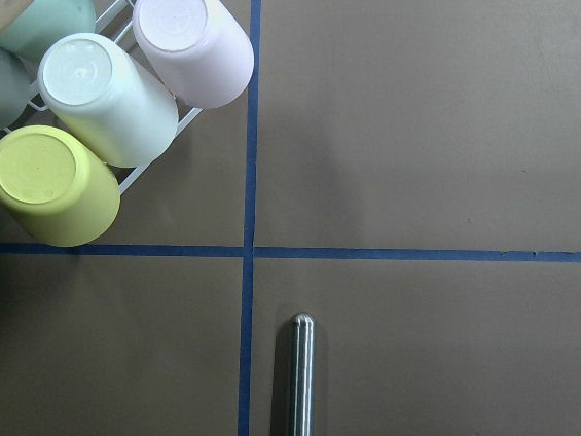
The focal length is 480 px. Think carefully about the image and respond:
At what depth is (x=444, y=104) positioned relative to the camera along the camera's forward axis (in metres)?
0.455

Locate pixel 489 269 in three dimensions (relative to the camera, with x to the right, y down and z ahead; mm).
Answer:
(183, 48, 434)

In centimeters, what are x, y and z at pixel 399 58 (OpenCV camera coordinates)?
(10.6, -15.5, 46.2)

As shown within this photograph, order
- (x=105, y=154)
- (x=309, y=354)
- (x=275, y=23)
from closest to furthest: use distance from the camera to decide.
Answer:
1. (x=105, y=154)
2. (x=309, y=354)
3. (x=275, y=23)

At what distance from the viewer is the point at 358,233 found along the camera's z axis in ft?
1.440

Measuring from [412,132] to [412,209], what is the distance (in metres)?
0.074

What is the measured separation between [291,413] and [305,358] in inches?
1.92

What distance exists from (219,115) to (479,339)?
316 mm

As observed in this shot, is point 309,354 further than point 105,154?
Yes

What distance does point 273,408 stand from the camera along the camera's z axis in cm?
41.8

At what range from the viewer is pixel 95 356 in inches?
16.73

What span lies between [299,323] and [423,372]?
0.120 metres

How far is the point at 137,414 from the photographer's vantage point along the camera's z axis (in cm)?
41.8

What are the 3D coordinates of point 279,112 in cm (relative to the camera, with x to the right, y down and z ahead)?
(-1.1, -10.0, 45.5)

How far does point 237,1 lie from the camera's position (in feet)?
1.542

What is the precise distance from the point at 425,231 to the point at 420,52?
0.175 meters

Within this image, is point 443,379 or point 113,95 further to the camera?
point 443,379

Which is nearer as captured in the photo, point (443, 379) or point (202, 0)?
point (202, 0)

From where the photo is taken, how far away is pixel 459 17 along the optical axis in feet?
1.533

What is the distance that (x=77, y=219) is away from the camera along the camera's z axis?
31.5cm

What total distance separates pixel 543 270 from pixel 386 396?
18.5cm

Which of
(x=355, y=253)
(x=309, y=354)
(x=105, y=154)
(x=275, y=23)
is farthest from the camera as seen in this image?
(x=275, y=23)

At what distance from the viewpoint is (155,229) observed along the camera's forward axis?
1.445 ft
